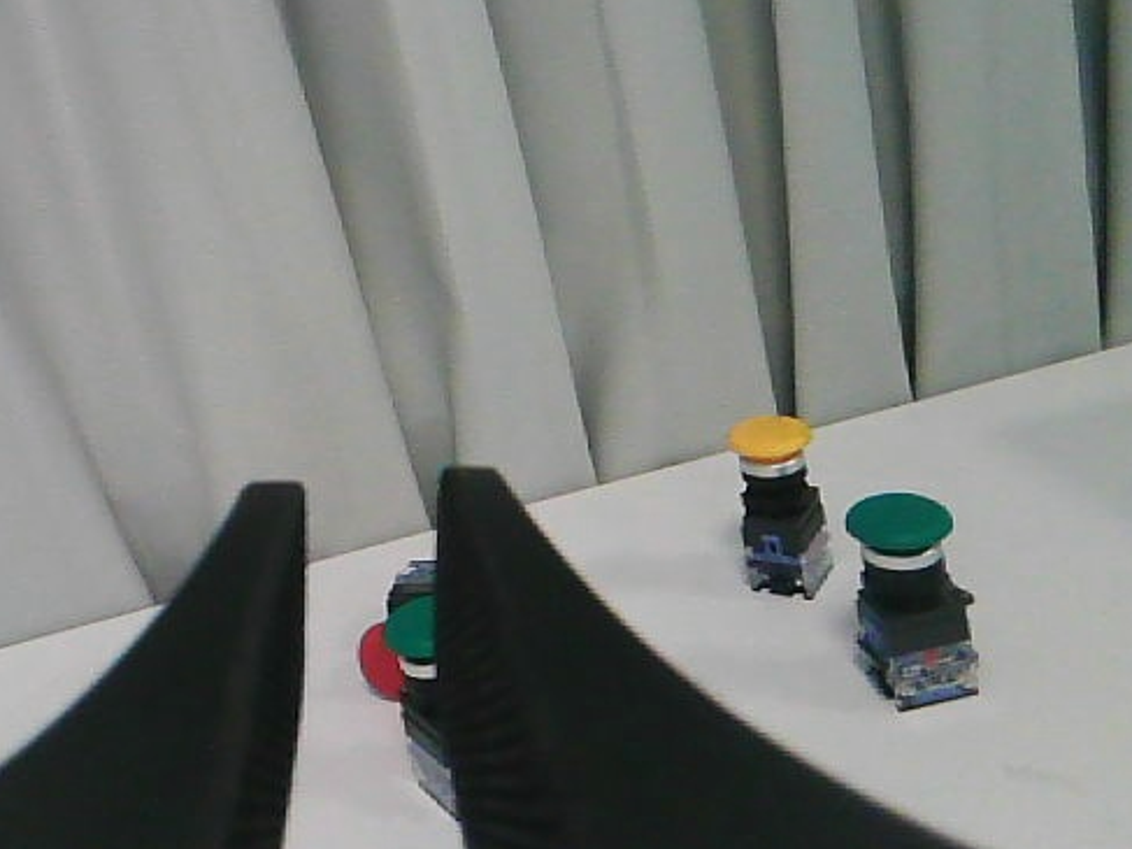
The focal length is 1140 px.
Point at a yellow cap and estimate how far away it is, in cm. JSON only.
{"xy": [768, 440], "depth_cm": 53.0}
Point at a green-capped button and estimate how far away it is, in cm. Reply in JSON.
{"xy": [893, 522], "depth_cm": 44.3}
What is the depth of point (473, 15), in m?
0.605
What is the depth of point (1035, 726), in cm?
42.6
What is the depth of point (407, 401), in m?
0.689
